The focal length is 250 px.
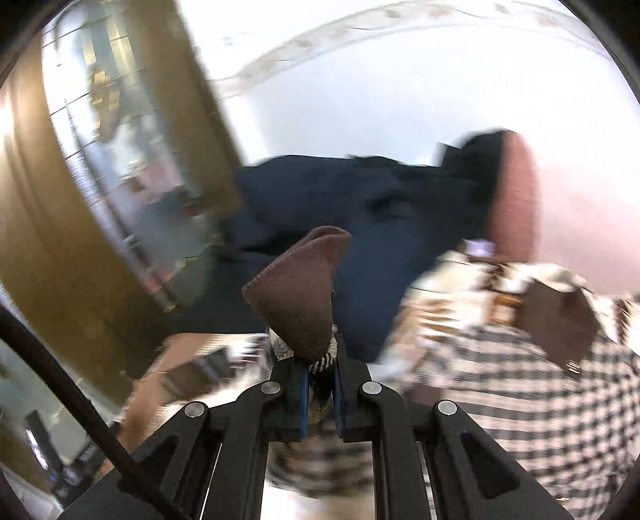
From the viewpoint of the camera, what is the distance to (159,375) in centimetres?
38.1

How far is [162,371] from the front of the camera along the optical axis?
0.39 metres

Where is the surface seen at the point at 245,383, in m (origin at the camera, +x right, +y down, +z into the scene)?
(-0.112, 0.171, 0.347)

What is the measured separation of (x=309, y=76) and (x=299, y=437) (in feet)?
2.87

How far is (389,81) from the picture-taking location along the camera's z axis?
0.50 meters

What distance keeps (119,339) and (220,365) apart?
0.56m

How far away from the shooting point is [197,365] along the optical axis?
0.39m

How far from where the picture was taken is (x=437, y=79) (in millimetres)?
426

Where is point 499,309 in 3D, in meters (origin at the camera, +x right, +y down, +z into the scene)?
(0.284, 0.055, 0.304)

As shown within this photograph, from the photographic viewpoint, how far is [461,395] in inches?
8.81

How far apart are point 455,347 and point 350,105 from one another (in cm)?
70.5

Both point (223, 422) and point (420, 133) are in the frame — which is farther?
point (420, 133)

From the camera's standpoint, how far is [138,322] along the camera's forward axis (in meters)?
0.68

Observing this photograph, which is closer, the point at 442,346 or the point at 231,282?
the point at 442,346

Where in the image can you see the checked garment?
(532, 384)

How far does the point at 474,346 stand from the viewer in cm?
27.0

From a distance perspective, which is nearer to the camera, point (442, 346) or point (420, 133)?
point (442, 346)

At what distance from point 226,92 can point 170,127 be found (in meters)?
0.28
